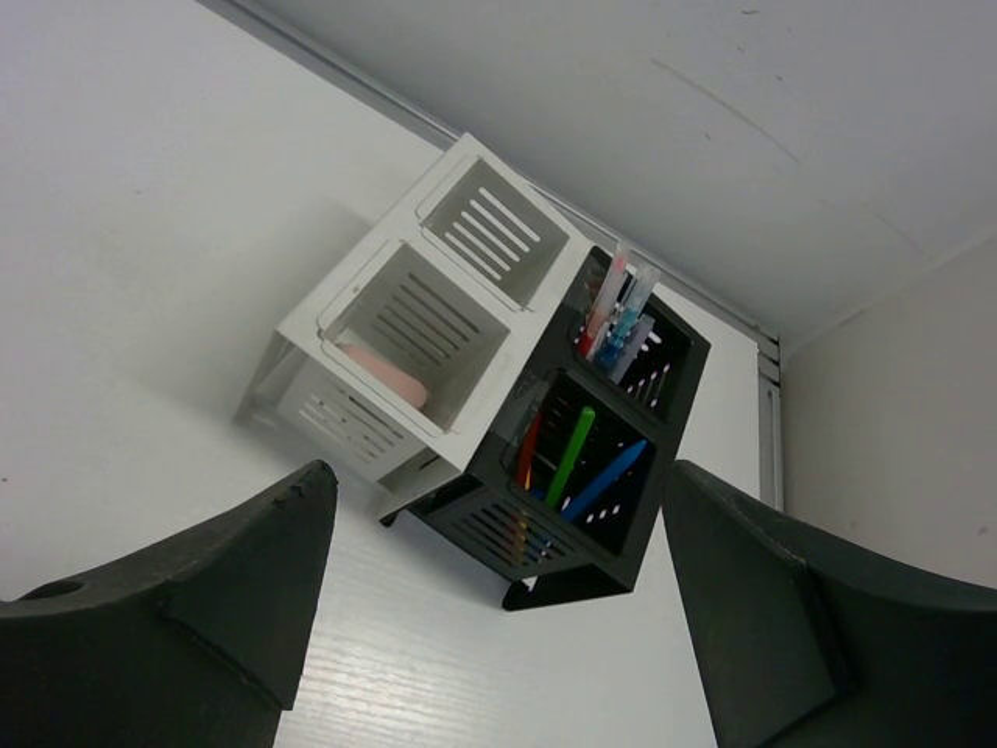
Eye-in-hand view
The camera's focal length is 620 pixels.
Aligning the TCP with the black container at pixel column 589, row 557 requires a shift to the right.
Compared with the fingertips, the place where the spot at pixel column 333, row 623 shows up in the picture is lower.
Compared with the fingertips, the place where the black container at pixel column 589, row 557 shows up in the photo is lower.
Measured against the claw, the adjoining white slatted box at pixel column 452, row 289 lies left.
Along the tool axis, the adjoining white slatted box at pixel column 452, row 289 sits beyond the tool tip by 17.3 centimetres.
